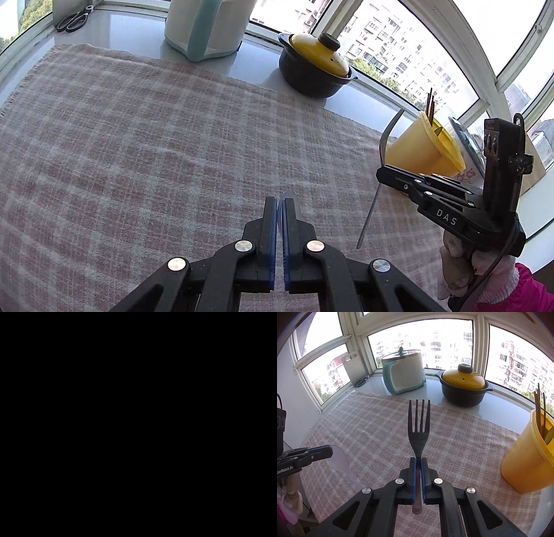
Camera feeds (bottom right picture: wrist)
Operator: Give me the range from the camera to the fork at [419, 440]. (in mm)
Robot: about 136 millimeters
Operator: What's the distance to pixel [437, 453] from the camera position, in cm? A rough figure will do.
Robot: about 23 centimeters
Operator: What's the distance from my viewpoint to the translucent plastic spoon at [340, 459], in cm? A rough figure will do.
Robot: about 14 centimeters
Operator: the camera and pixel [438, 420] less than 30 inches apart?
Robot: yes
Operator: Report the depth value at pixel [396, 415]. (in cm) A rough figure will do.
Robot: about 32 centimeters
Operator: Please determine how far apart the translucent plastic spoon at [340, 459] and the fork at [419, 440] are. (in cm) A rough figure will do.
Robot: about 13 centimeters
